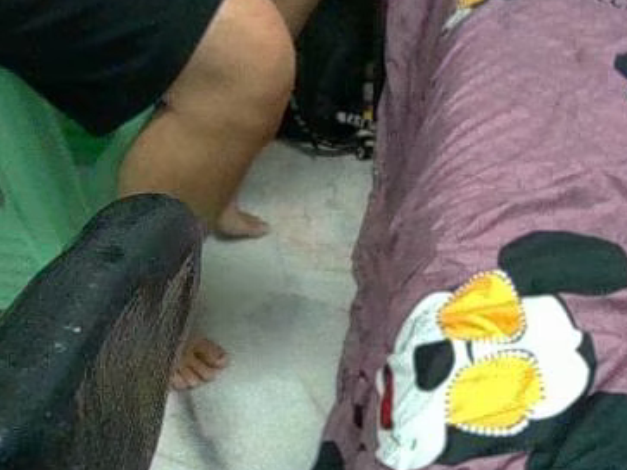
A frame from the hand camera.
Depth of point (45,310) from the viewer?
The depth is 70mm.
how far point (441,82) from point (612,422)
Best guess: 460mm.
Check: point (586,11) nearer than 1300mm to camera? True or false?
True.
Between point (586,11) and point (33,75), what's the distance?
The distance is about 630mm.
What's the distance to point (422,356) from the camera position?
I'd estimate 519mm.
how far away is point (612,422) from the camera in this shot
About 435mm.
